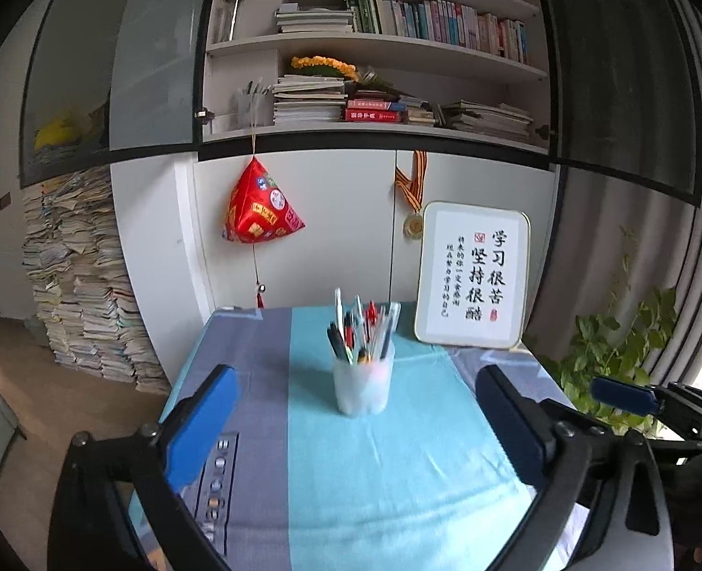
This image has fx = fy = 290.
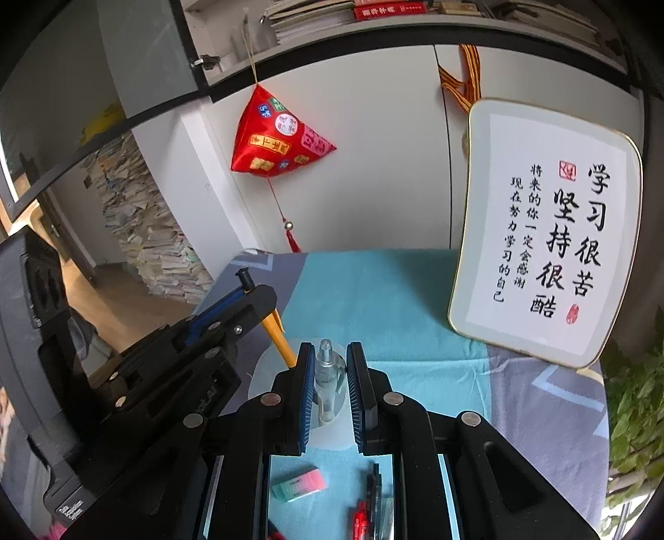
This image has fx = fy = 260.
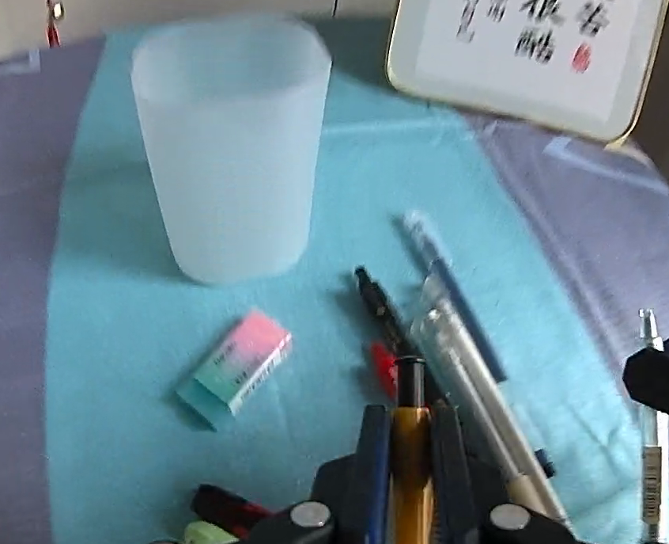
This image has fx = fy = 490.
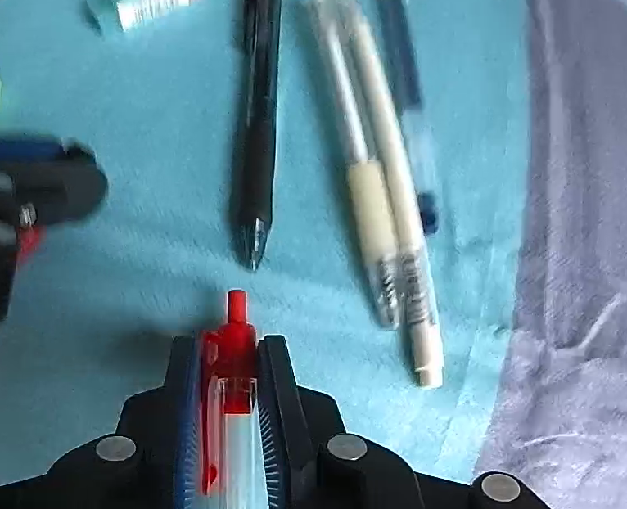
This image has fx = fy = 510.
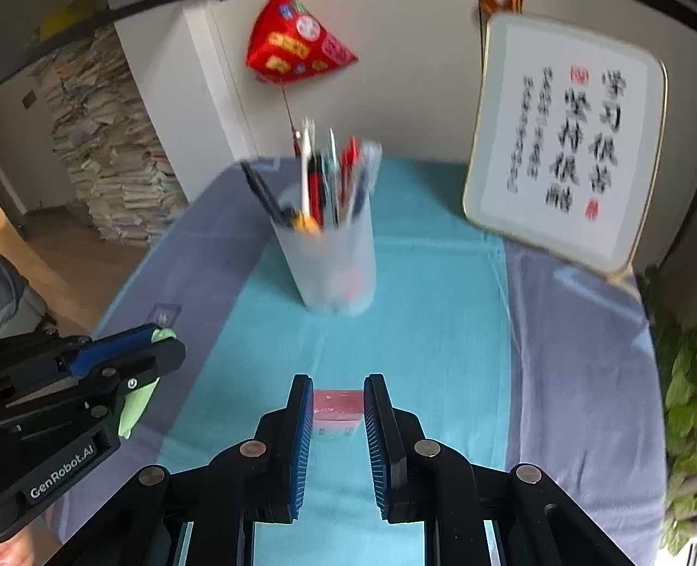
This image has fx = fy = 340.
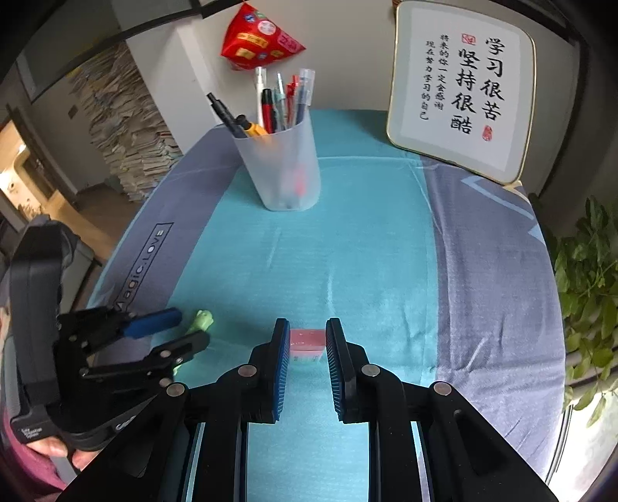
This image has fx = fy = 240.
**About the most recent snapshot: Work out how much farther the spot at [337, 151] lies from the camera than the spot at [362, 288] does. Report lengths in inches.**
Around 4.2 inches, I think.

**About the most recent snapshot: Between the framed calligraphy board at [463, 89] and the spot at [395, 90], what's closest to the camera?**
The framed calligraphy board at [463, 89] sits closer.

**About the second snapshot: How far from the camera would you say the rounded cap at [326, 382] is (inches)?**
I'd say 4.6 inches.

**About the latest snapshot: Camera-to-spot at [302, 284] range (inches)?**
7.9 inches, roughly.

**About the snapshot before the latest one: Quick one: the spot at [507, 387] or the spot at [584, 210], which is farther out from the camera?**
The spot at [584, 210] sits farther back.

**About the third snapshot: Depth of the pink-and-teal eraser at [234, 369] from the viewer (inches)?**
Looks like 7.0 inches.

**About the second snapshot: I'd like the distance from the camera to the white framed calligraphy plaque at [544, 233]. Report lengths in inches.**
Maybe 6.4 inches.

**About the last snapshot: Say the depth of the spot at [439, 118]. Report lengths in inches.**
Estimated at 8.8 inches.

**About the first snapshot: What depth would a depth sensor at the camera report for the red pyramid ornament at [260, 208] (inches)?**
Estimated at 22.1 inches.

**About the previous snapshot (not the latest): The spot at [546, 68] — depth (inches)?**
The depth is 9.1 inches.

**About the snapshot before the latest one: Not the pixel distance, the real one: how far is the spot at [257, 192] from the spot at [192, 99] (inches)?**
I get 23.7 inches.

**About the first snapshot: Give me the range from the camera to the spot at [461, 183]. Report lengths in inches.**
Looks like 27.1 inches.

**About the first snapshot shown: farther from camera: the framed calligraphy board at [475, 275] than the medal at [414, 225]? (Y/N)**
N

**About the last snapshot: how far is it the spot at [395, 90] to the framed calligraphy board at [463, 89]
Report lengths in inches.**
My estimate is 3.6 inches.

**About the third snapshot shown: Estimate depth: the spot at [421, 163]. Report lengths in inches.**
Looks like 10.7 inches.

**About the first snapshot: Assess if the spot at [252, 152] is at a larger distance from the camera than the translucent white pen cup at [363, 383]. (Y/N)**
Y

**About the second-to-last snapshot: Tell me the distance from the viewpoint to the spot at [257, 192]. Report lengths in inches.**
That's 8.4 inches.

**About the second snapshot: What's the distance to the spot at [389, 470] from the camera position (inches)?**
That's 6.8 inches.

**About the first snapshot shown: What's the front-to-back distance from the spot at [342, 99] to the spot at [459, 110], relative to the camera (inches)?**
Roughly 4.0 inches.

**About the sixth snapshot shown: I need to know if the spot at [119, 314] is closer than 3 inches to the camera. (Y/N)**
N

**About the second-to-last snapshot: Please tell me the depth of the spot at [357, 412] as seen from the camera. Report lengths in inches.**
Looks like 4.8 inches.

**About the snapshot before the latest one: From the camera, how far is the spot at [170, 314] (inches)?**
About 12.4 inches from the camera.

